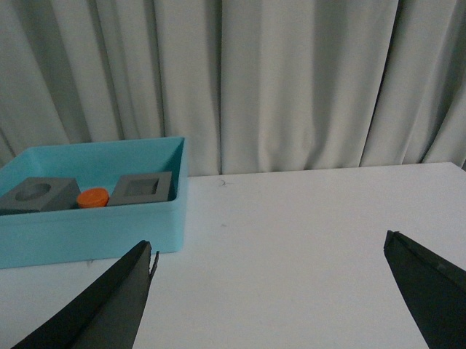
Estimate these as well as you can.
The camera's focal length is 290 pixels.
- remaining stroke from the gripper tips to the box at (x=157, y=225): 25.6 cm
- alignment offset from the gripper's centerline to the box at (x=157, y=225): left: 11.9 cm / down: 20.2 cm
